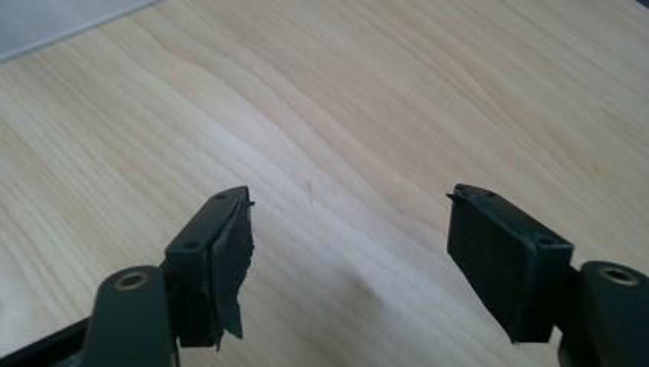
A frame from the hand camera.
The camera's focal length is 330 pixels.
direct distance the spot at (432, 338)–the spot at (392, 282) (millimetres): 25
camera depth of the spot at (588, 63) (millimetres): 243
3D distance between the spot at (588, 42) and the spot at (334, 156) (millimetres): 247
